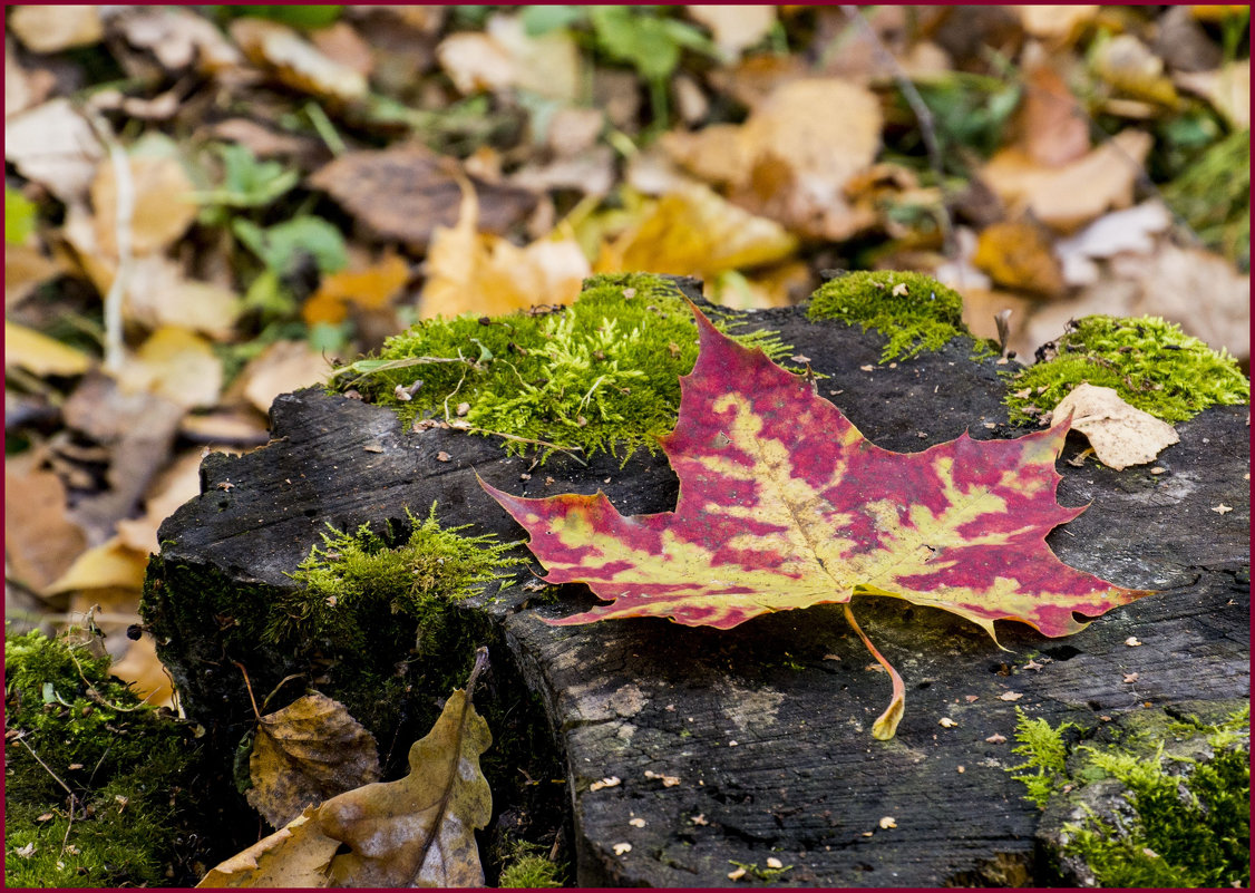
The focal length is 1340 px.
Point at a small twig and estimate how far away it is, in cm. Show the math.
Position in the image: (122, 242)
Opposite edges: (95, 112), (117, 370)
Size in the image = sqrt((117 - 95)**2 + (370 - 112)**2) = 259 px
Physical size ~ 8.5 cm
Depth = focal length * physical size / size in the image = 1340 * 8.5 / 259 = 44.0 cm
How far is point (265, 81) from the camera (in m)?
0.494
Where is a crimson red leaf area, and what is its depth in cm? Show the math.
Position in the image: (817, 514)
Opposite edges: (486, 488), (1144, 594)
Size in the image = sqrt((1144 - 486)**2 + (594 - 488)**2) = 666 px
Physical size ~ 11.5 cm
Depth = focal length * physical size / size in the image = 1340 * 11.5 / 666 = 23.1 cm
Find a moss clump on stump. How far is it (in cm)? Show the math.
Position in the image: (551, 367)
Opposite edges: (332, 386), (780, 345)
Size in the image = sqrt((780 - 332)**2 + (386 - 345)**2) = 450 px
Physical size ~ 9.2 cm
Depth = focal length * physical size / size in the image = 1340 * 9.2 / 450 = 27.4 cm
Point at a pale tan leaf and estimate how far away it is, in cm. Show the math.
Position in the image: (793, 156)
Opposite edges: (671, 156), (877, 148)
Size in the image = sqrt((877 - 671)**2 + (156 - 148)**2) = 206 px
Physical size ~ 7.5 cm
Depth = focal length * physical size / size in the image = 1340 * 7.5 / 206 = 48.8 cm
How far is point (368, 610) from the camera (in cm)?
24.4
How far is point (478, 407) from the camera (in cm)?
26.8
